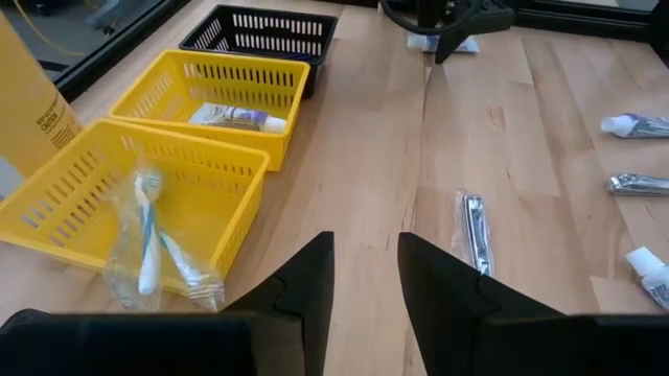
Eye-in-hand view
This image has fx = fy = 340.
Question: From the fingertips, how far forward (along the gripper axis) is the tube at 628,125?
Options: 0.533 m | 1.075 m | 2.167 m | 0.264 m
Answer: 0.264 m

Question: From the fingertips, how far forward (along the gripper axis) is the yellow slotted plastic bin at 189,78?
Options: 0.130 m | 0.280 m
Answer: 0.280 m

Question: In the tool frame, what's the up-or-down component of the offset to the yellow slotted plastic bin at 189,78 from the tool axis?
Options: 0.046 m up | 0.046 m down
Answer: 0.046 m up

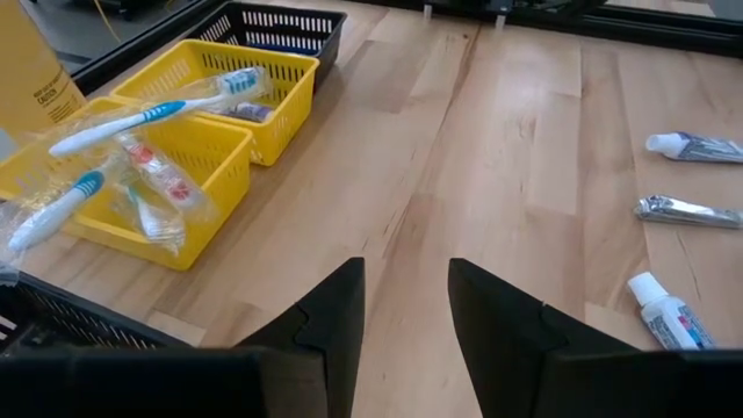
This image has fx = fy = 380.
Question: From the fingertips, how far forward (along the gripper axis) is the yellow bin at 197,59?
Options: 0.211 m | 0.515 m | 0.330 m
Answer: 0.330 m

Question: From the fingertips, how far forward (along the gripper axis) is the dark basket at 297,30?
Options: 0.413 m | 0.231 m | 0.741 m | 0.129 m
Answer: 0.413 m

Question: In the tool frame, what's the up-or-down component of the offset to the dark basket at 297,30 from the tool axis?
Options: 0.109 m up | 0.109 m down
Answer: 0.109 m up

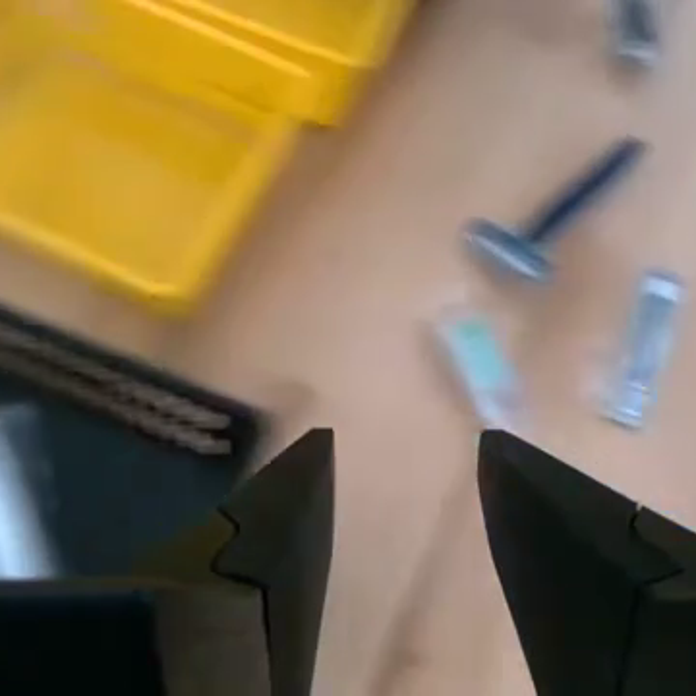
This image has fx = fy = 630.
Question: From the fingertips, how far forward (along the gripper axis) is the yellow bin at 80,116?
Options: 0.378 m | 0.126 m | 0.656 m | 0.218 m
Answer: 0.218 m

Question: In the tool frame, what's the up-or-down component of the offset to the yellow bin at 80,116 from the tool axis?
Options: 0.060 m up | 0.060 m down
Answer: 0.060 m up

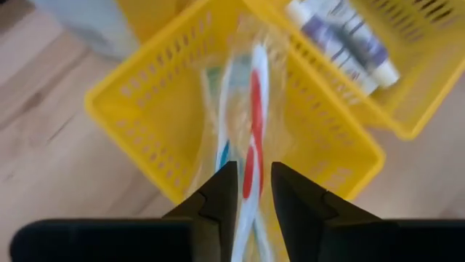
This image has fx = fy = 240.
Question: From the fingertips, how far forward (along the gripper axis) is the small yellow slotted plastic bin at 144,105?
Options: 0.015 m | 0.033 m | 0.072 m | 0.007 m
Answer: 0.072 m

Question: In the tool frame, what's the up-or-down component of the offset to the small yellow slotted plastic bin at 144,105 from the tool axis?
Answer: 0.016 m up

